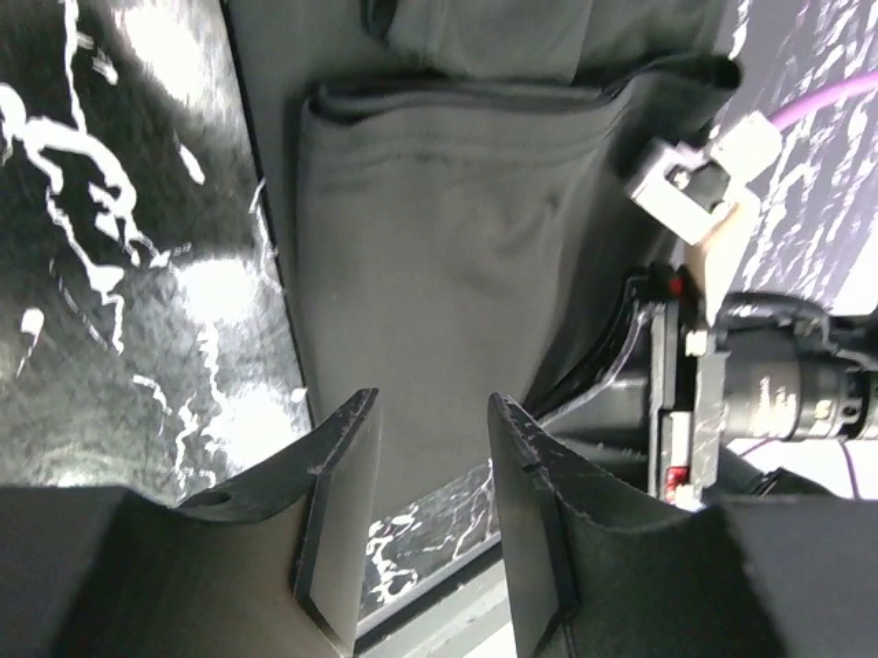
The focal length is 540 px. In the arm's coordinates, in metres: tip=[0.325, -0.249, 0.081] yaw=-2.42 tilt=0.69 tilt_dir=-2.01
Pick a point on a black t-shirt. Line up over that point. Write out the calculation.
Black t-shirt: at (439, 221)
Going straight down, the gripper lands at: (323, 301)
Error right in the image ≈ 0.049 m
Error up in the image ≈ 0.021 m
Image right, in the arm's axes = (cos(yaw), sin(yaw)) = (cos(-2.42), sin(-2.42)) = (-0.751, -0.661)
Image up, in the arm's axes = (-sin(yaw), cos(yaw)) = (0.661, -0.751)
Move = error right × image right + error up × image up = 0.049 × (-0.751, -0.661) + 0.021 × (0.661, -0.751) = (-0.023, -0.048) m
Target = tip + move = (0.325, -0.249) + (-0.023, -0.048) = (0.302, -0.297) m
Length of the move = √((-0.023)² + (-0.048)²) = 0.053 m
Lined up before moving (within 0.02 m)? 0.053 ≥ 0.02, so no
